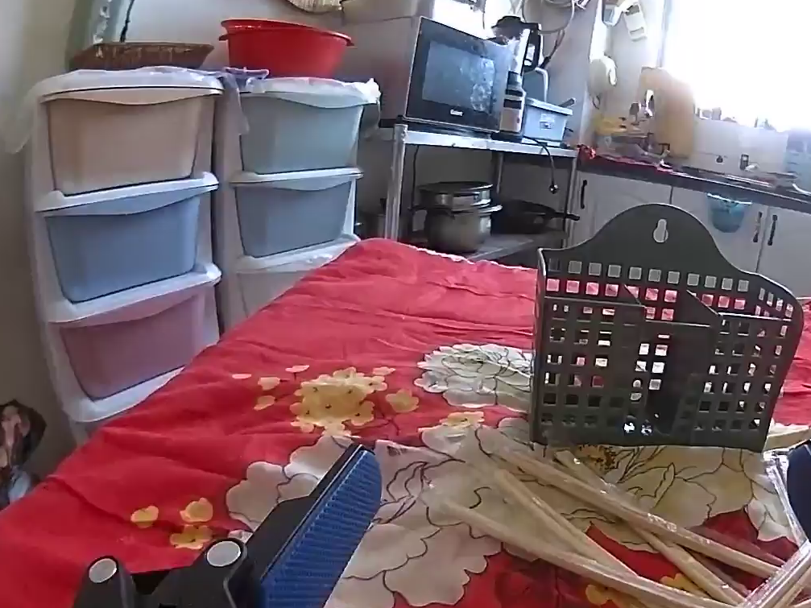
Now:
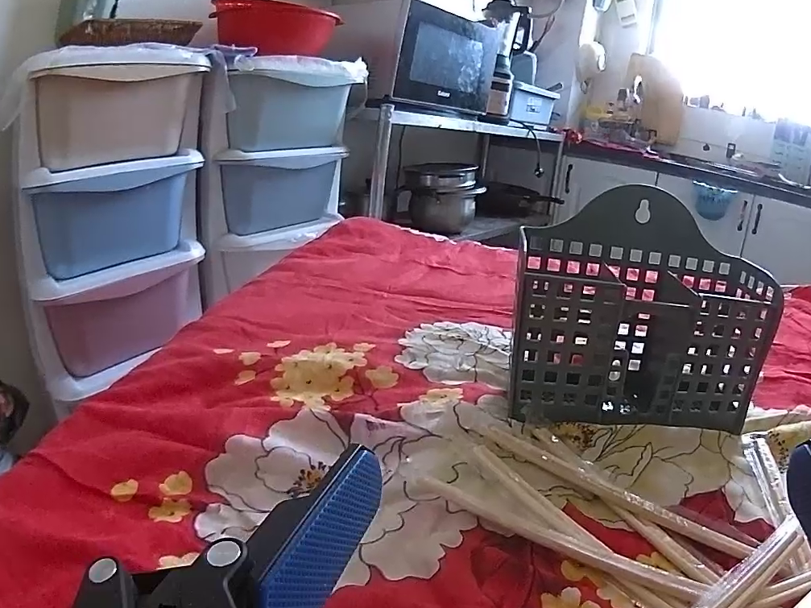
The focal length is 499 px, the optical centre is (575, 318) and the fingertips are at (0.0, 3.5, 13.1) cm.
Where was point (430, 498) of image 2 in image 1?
[453, 524]
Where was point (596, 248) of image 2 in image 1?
[614, 269]
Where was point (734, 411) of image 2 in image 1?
[756, 429]
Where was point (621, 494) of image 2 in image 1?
[644, 516]
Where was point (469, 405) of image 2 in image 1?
[490, 429]
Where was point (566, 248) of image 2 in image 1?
[585, 270]
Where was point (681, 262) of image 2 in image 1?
[700, 280]
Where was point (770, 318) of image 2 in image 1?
[790, 335]
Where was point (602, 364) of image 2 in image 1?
[623, 385]
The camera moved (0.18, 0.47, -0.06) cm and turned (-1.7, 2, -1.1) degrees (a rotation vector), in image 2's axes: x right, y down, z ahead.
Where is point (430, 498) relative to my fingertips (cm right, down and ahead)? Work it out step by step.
In image 1: (453, 524)
Lens distortion: too large to triangulate
Depth: about 23.6 cm
Right of the camera: about -7.4 cm
Down from the camera: about 9.3 cm
From the fingertips = (right, down, depth) - fingertips = (-7.4, 9.3, 23.6) - (0.0, 3.5, 13.1) = (-7.4, 5.8, 10.5) cm
Between the fingers? no
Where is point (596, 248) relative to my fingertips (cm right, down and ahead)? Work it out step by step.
In image 1: (614, 269)
Lens distortion: small
Without the rotation = (614, 269) rotated by (1.7, -2, 1.1) degrees = (598, 255)
Parallax in y = 255 - 248 = 7 px, too small to triangulate
Depth: about 35.8 cm
Right of the camera = (x - centre x) * depth / focal length = (596 - 575) * 35.8 / 499 = 1.5 cm
Down from the camera = (y - centre y) * depth / focal length = (248 - 318) * 35.8 / 499 = -5.0 cm
From the fingertips = (right, down, depth) - fingertips = (1.5, -5.0, 35.8) - (0.0, 3.5, 13.1) = (1.5, -8.5, 22.7) cm
Between the fingers? no
